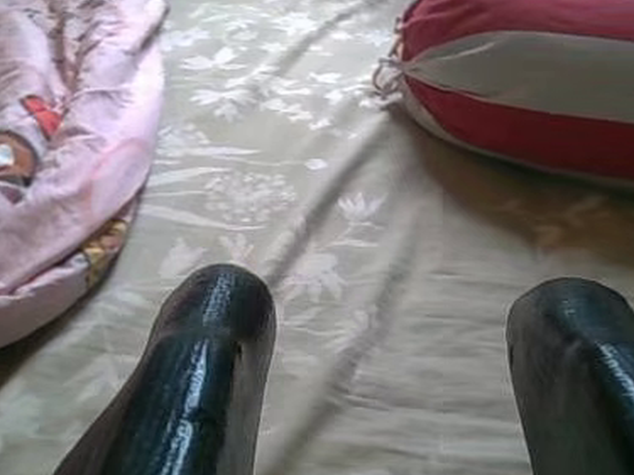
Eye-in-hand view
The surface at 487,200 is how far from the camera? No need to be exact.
71 cm or so.
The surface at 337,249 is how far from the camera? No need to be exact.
62 cm or so.
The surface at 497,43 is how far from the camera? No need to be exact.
67 cm or so.
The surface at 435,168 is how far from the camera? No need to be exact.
74 cm or so.
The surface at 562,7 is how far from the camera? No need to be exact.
67 cm or so.
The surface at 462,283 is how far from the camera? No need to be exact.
61 cm or so.
